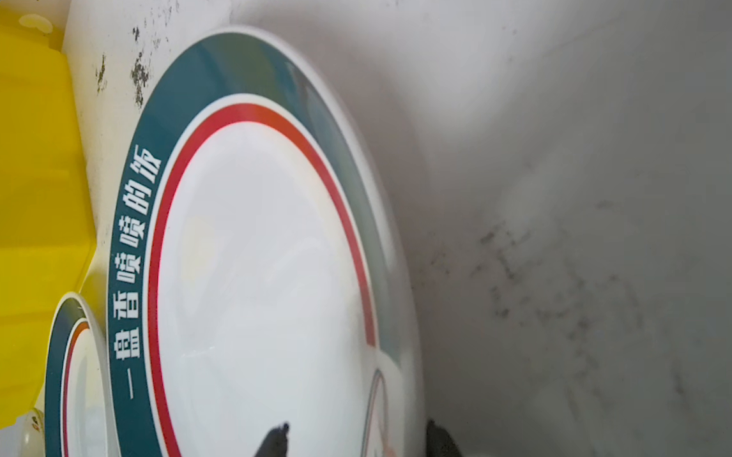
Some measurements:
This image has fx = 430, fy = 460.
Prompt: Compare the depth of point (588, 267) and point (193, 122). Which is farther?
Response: point (193, 122)

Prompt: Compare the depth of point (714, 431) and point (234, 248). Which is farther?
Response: point (234, 248)

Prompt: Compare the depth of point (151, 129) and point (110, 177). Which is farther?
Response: point (110, 177)

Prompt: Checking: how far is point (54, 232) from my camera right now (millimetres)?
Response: roughly 306 mm

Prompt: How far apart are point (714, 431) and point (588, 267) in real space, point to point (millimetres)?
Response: roughly 30 mm

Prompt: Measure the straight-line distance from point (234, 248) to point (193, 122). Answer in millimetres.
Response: roughly 50 mm

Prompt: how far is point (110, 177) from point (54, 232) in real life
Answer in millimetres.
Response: roughly 56 mm

